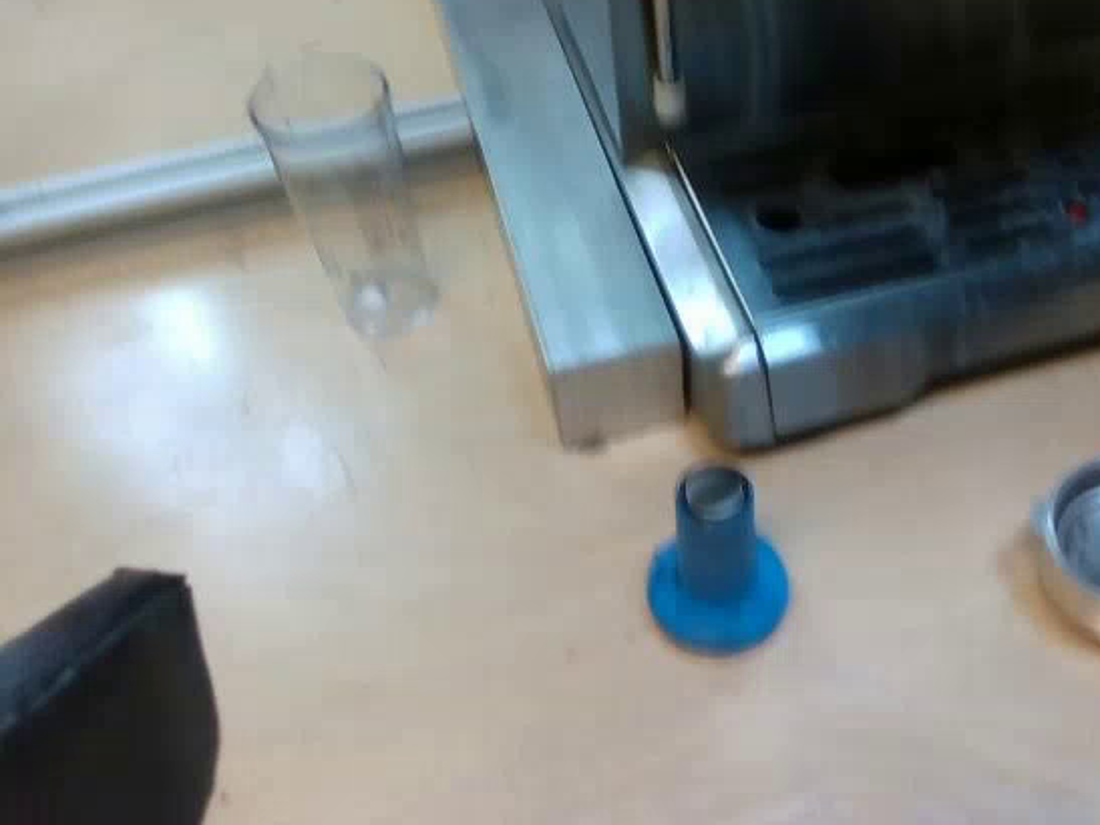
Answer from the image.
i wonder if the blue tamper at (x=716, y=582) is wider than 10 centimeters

Nope

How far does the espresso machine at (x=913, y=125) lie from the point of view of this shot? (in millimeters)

521 millimeters

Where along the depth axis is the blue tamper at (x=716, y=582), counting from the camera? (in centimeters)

40.8 centimeters

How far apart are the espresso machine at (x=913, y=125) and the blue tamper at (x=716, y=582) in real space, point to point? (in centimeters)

22.7 centimeters

